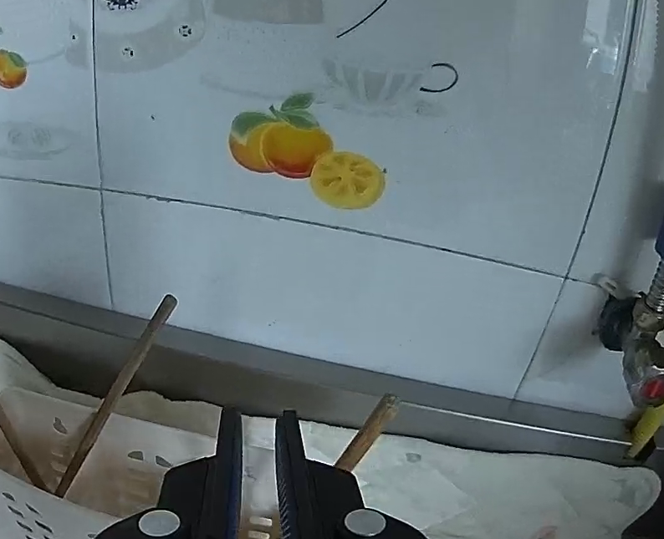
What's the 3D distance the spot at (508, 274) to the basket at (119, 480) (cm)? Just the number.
28.2
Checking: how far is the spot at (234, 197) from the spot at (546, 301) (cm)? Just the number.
22.1
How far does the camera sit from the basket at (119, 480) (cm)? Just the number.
28.1
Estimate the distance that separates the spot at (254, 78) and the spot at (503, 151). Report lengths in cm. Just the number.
15.4
